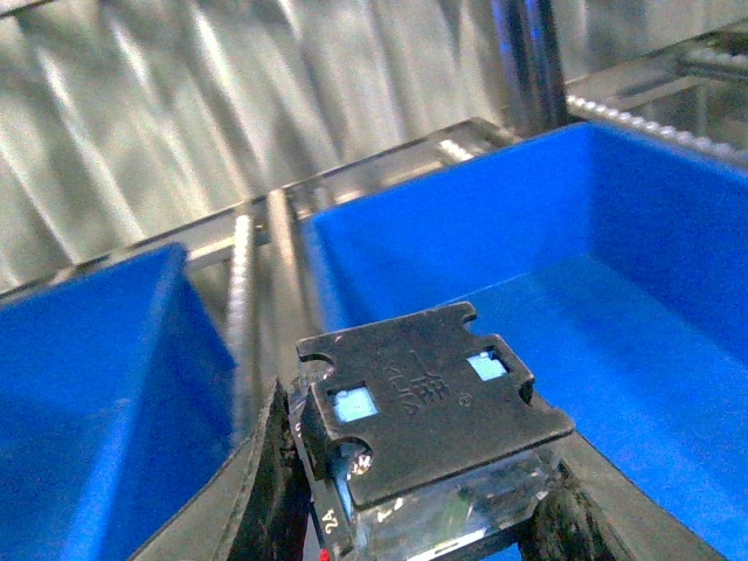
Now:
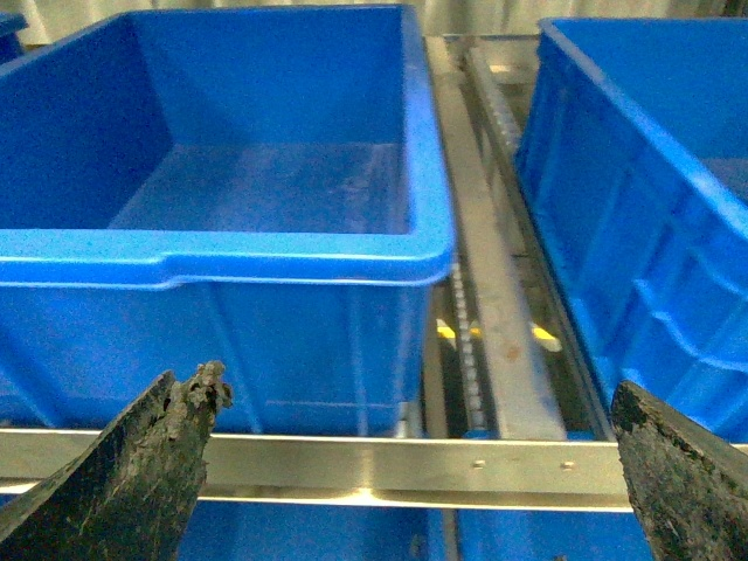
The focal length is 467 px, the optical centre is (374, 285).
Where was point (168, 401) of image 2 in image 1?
on the gripper
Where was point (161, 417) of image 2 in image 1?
on the gripper
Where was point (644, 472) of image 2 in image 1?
on the gripper
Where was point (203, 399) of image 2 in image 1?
on the gripper
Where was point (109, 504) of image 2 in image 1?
on the gripper
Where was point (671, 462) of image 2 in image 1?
on the gripper
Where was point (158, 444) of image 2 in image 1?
on the gripper
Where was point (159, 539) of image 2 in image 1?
on the gripper
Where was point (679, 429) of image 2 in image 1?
on the gripper
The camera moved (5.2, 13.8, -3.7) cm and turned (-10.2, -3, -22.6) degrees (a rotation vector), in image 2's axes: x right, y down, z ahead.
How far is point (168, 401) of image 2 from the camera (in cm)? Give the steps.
In image 1: it moves with the camera, so can't triangulate
Depth ~ 8.5 cm
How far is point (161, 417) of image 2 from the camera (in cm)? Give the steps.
In image 1: it moves with the camera, so can't triangulate
Depth ~ 8.2 cm
